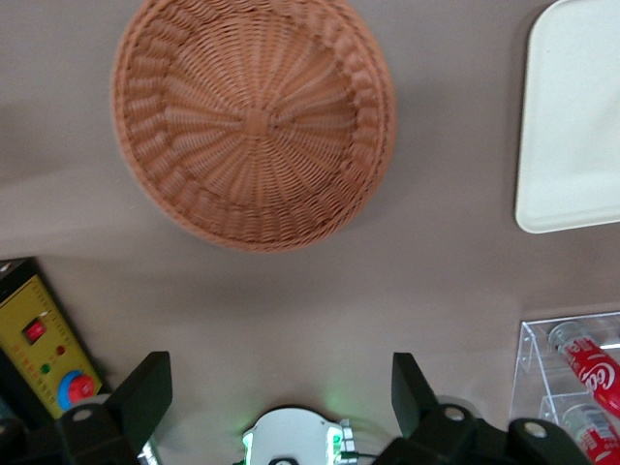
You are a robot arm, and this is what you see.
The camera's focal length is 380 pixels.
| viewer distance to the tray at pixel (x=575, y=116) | 16.8 inches |
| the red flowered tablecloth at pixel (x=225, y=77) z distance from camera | red flowered tablecloth not found |
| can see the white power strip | no |
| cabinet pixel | cabinet not found |
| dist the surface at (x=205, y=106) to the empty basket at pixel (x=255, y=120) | 2.3 inches |
